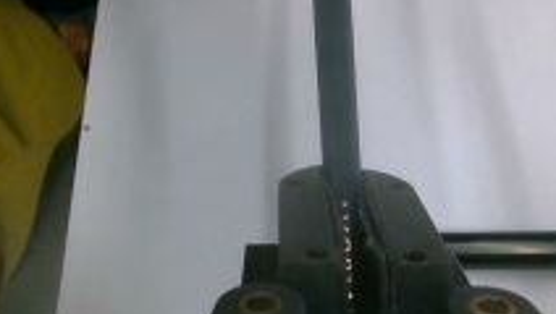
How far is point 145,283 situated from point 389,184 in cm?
11.5

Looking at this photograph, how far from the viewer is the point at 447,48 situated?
0.206m

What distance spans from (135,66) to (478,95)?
0.420ft

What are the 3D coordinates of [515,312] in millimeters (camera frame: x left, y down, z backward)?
(-29, 19, -68)

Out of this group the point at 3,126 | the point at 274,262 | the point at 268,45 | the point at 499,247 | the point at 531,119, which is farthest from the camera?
the point at 3,126

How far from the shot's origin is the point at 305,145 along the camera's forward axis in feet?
0.659

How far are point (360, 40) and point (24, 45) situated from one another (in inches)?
8.06

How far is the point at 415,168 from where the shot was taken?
7.56 inches

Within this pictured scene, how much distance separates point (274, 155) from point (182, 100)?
42mm

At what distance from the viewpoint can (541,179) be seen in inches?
7.27

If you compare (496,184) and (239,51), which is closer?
(496,184)

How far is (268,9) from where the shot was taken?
223mm

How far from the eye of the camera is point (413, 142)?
0.195m

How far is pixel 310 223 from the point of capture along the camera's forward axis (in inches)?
3.51

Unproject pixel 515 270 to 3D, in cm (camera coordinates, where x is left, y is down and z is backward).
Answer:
(-7.4, 3.6, -17.5)

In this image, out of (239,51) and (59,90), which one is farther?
(59,90)

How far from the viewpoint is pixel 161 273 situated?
0.628 feet

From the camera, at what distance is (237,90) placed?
212mm

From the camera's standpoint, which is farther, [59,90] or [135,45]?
[59,90]

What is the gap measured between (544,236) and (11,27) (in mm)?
298

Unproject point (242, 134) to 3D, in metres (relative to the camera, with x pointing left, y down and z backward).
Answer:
(0.013, -0.008, -0.206)

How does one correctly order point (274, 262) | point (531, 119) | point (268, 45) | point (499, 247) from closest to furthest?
point (274, 262), point (499, 247), point (531, 119), point (268, 45)

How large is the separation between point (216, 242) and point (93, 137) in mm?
64
